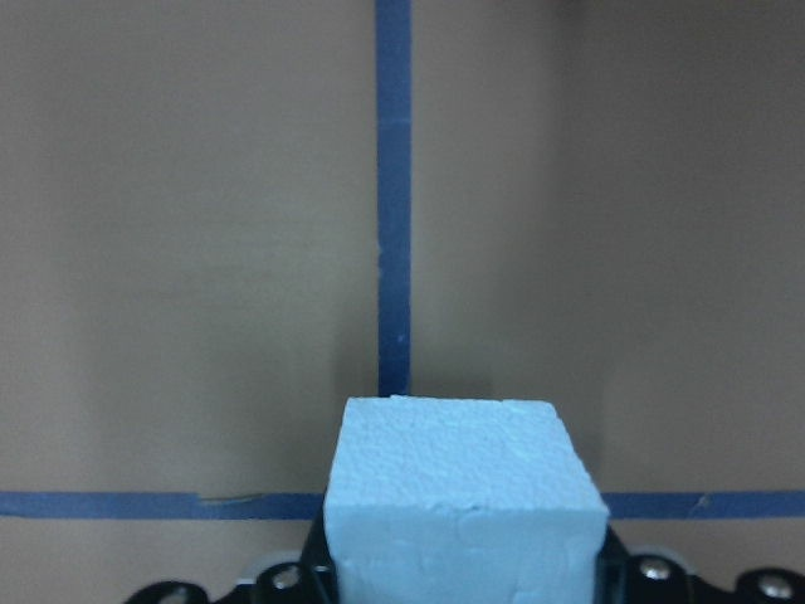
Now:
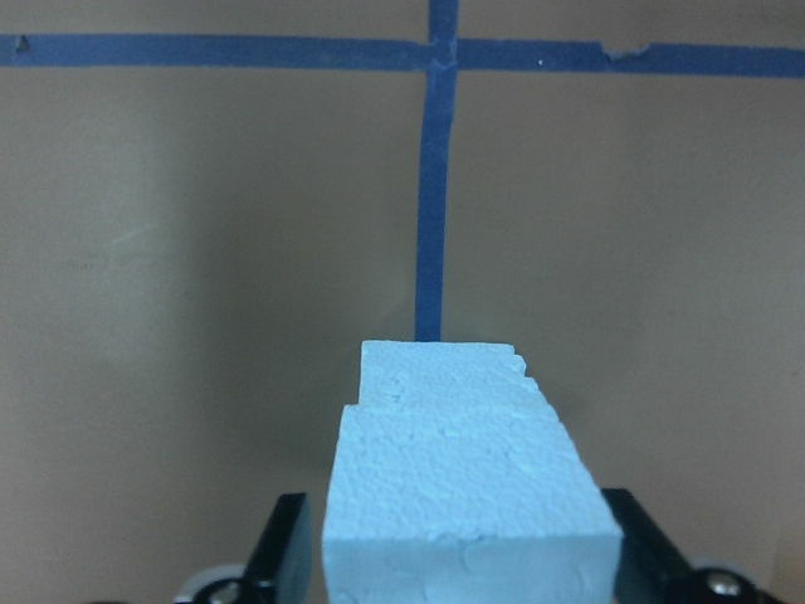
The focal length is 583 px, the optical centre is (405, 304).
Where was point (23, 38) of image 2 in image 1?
[708, 495]
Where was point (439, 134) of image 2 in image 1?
out of view
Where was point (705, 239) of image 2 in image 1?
out of view
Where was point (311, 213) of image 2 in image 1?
out of view
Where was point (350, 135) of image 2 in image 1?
out of view
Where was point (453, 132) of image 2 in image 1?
out of view
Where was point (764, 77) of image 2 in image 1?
out of view
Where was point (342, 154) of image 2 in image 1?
out of view
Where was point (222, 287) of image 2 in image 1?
out of view
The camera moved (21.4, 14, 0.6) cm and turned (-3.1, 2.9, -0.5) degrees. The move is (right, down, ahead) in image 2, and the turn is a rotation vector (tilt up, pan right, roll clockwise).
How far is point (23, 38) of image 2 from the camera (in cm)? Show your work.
In image 1: (708, 495)
Lens distortion: small
With the camera's turn undone = (708, 495) rotated by (3.1, -2.9, 0.5) degrees = (666, 459)
Disparity in x = 666 − 23 = 643 px
Pixels from centre = 666 − 405 = 261 px
Depth = (focal length × move right − pixels from centre × move ahead) / disparity = (583 × 21.4 − 261 × 0.6) / 643 = (12476.2 − 156.6) / 643 = 12319.6 / 643 = 19.2 cm
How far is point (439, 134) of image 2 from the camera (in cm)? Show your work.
In image 1: out of view, so can't triangulate
Depth ≈ 20.3 cm
